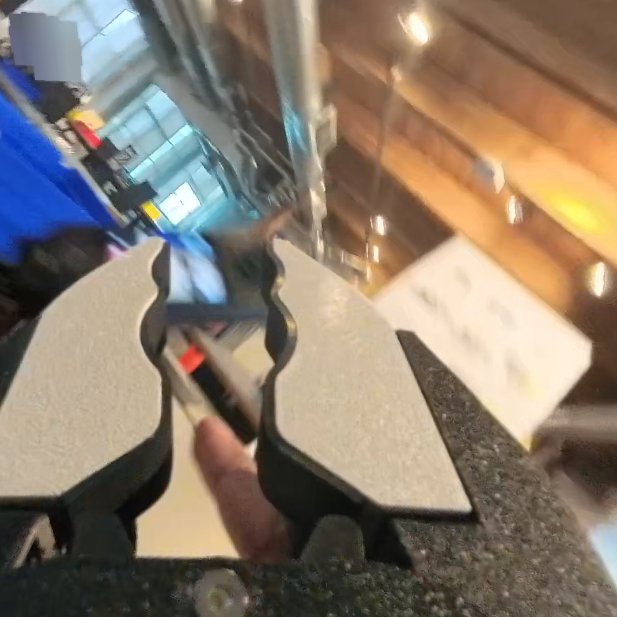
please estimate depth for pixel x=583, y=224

364 centimeters

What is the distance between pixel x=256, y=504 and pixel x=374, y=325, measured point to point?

7 centimeters

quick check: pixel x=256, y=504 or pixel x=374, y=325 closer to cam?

Pixel x=374, y=325

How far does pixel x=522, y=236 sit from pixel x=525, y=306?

437 centimeters

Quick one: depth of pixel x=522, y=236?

491 centimeters

